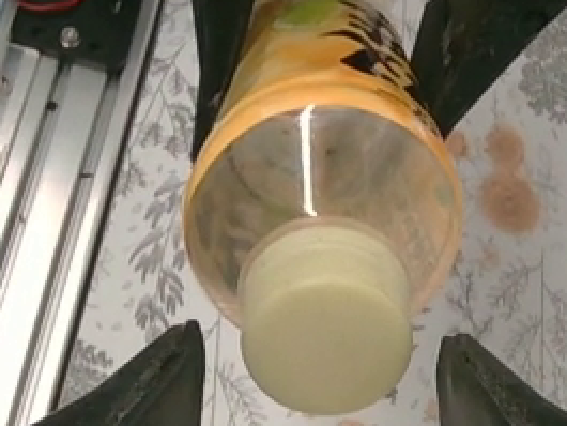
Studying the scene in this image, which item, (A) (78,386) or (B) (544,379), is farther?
(B) (544,379)

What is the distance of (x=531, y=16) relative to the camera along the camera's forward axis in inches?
8.35

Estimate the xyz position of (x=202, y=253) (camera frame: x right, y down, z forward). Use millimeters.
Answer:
(-17, 9, 177)

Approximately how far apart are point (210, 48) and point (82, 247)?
0.289 meters

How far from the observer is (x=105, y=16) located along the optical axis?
537mm

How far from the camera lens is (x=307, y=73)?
18.0 centimetres

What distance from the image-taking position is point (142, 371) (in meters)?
0.122

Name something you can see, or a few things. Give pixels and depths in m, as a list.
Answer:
- pale cap (326, 328): 0.140 m

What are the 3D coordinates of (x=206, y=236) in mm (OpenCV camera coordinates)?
(-16, 5, 175)

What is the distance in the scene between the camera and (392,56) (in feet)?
0.674

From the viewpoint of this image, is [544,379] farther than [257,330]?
Yes

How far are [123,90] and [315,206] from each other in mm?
393

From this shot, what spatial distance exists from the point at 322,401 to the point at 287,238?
0.096ft

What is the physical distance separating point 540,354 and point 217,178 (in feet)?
1.370

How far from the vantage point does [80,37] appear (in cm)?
52.9

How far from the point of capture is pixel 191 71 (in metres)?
0.550

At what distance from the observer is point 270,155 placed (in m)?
0.167

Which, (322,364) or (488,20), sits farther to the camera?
(488,20)
